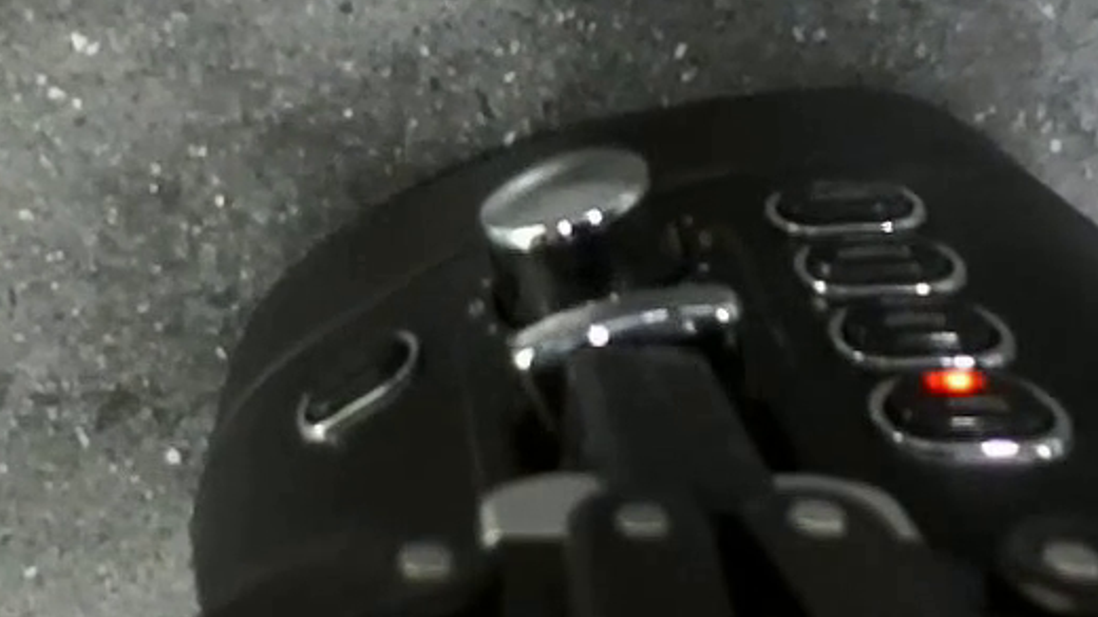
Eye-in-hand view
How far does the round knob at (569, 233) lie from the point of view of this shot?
around 20.1 cm
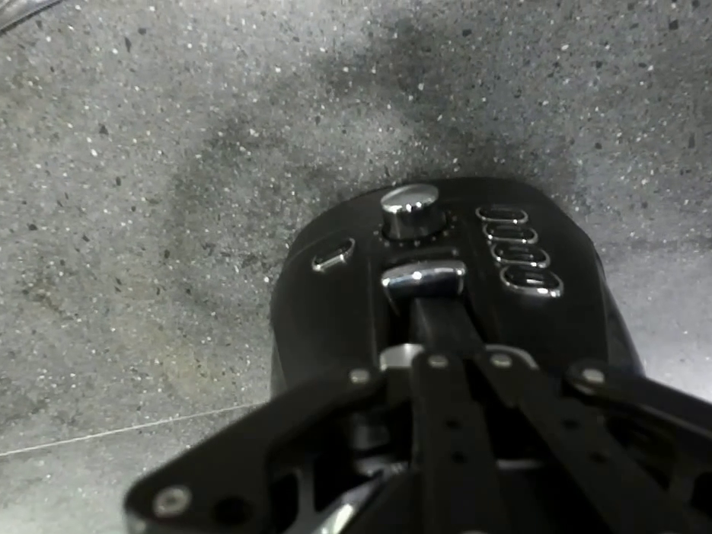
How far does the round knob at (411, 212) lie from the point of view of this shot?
around 21.4 cm
